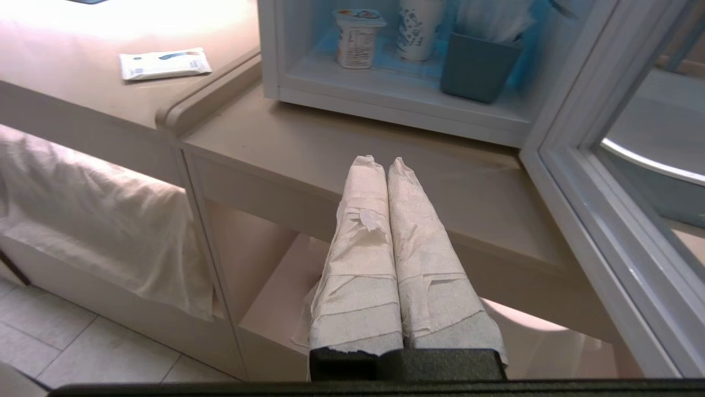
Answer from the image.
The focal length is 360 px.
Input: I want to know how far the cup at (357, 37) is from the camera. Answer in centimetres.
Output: 46.0
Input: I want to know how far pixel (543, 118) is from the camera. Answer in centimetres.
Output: 40.0
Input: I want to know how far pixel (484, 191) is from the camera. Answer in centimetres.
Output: 41.9
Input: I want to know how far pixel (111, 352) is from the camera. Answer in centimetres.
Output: 102.7
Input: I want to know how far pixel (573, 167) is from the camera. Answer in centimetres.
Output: 36.0
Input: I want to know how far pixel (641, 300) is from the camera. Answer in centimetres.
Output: 26.8
